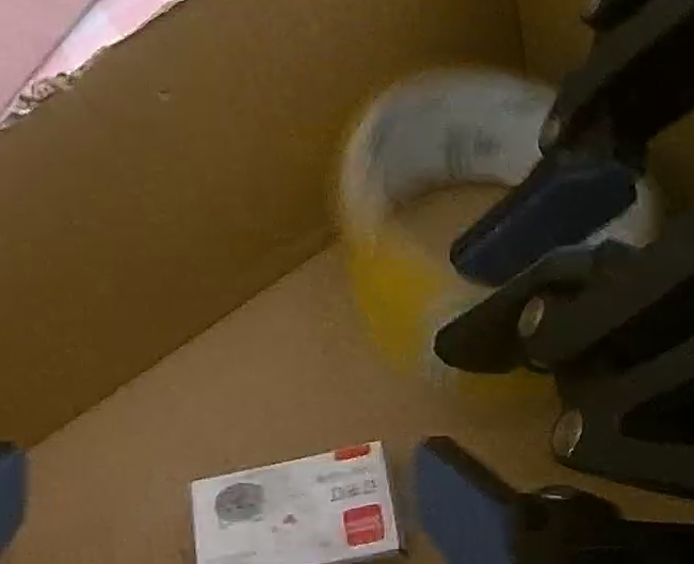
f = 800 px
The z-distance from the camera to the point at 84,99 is 6.8 inches.
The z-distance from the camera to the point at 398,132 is 8.9 inches.
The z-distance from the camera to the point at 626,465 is 3.7 inches.
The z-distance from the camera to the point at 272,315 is 10.0 inches.
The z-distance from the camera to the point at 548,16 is 8.6 inches.
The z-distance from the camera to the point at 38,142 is 6.8 inches.
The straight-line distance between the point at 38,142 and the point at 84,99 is 0.6 inches.
